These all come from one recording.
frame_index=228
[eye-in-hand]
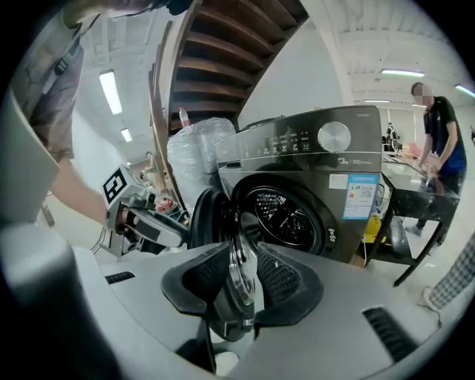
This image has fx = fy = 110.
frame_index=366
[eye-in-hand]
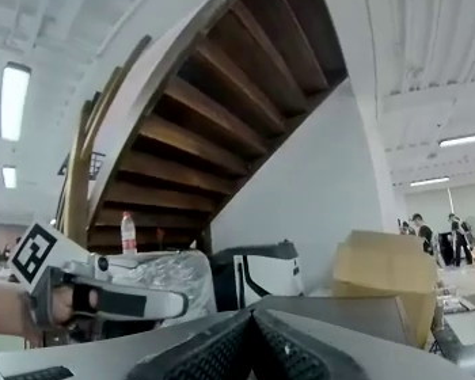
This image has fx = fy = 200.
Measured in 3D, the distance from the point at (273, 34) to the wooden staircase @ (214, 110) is 0.624 m.
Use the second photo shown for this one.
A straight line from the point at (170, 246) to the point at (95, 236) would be 0.742 m long.
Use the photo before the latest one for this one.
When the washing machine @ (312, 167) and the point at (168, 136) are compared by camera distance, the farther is the point at (168, 136).
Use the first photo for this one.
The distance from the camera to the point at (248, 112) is 1.666 m.
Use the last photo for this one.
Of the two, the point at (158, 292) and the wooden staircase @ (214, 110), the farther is the wooden staircase @ (214, 110).
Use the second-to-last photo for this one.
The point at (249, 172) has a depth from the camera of 0.386 m.
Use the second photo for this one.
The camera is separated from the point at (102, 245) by 1.494 m.
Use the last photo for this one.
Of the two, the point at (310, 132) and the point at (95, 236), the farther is the point at (310, 132).
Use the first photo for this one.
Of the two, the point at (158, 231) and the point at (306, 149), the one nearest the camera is the point at (158, 231).
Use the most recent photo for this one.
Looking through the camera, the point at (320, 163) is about 1.702 m away.
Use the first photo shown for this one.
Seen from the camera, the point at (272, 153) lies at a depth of 0.294 m.
